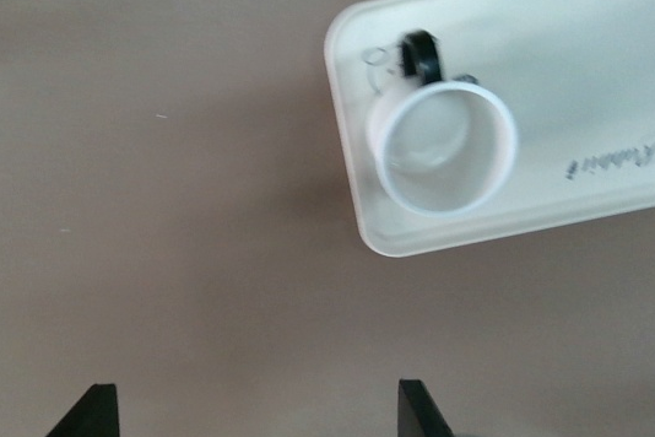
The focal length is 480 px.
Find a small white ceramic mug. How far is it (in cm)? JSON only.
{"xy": [440, 136], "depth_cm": 40.6}
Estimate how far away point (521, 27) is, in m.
0.37
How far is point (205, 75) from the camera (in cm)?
38.7
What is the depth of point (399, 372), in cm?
50.4
